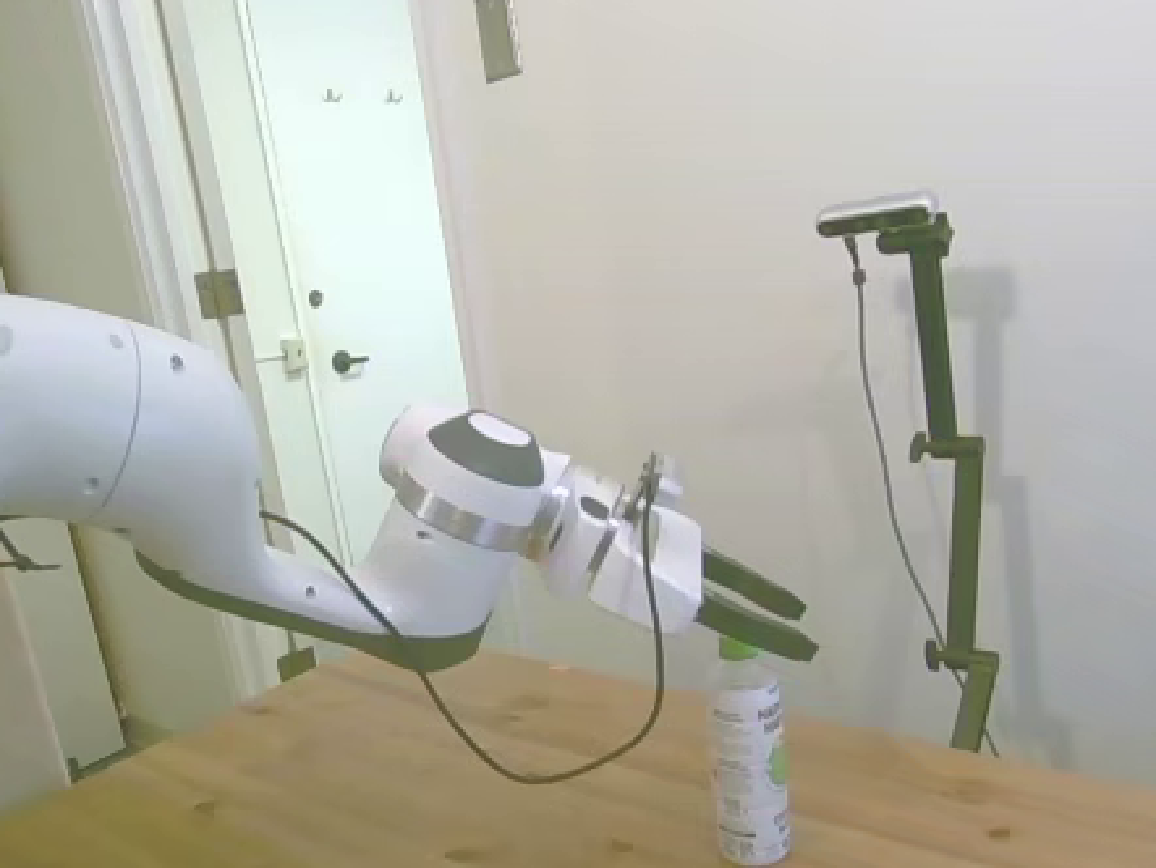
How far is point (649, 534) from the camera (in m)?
0.807
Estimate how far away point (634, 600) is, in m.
0.715
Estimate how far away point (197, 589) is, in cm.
60.1
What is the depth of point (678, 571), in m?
0.743
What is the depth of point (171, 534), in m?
0.561
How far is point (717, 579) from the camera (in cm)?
84.6
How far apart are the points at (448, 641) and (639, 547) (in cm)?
16.0
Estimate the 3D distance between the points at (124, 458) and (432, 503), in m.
0.216
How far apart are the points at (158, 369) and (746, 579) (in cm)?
49.7
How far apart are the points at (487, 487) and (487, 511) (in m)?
0.016
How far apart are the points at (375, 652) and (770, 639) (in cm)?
28.6
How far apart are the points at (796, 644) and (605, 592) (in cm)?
15.3
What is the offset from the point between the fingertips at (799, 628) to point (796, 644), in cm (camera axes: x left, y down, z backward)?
1.3, 0.7, 4.7
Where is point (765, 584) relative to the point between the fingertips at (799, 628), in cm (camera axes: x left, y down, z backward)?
1.9, -3.2, -3.6
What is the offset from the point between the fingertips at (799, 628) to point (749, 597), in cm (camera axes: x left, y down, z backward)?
3.1, -2.1, -4.1
